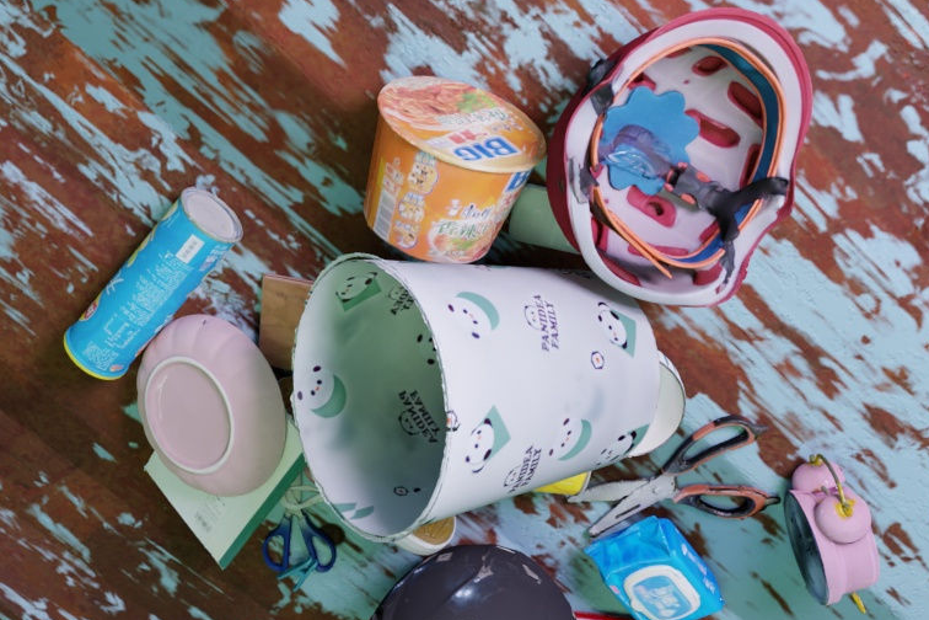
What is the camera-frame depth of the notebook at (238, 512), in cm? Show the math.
Edge pixels: (180, 517), (296, 427)
Actual size across the line of sight ≈ 15.2 cm
Size in the image = √((296 − 180)² + (517 − 427)²) = 147 px
Focal length ≈ 1130 px
Depth = focal length × actual size / size in the image = 1130 × 15.2 / 147 = 116.8 cm
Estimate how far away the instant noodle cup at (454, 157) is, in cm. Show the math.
Edge pixels: (452, 80), (452, 263)
Actual size across the line of sight ≈ 15.9 cm
Size in the image = 263 − 80 = 183 px
Depth = focal length × actual size / size in the image = 1130 × 15.9 / 183 = 98.2 cm
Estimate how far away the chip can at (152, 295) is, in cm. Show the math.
Edge pixels: (223, 201), (79, 368)
Actual size across the line of sight ≈ 21.7 cm
Size in the image = √((223 − 79)² + (368 − 201)²) = 221 px
Depth = focal length × actual size / size in the image = 1130 × 21.7 / 221 = 111.0 cm
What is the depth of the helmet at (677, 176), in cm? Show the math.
Edge pixels: (687, 13), (685, 307)
Actual size across the line of sight ≈ 24.8 cm
Size in the image = √((687 − 685)² + (307 − 13)²) = 294 px
Depth = focal length × actual size / size in the image = 1130 × 24.8 / 294 = 95.3 cm
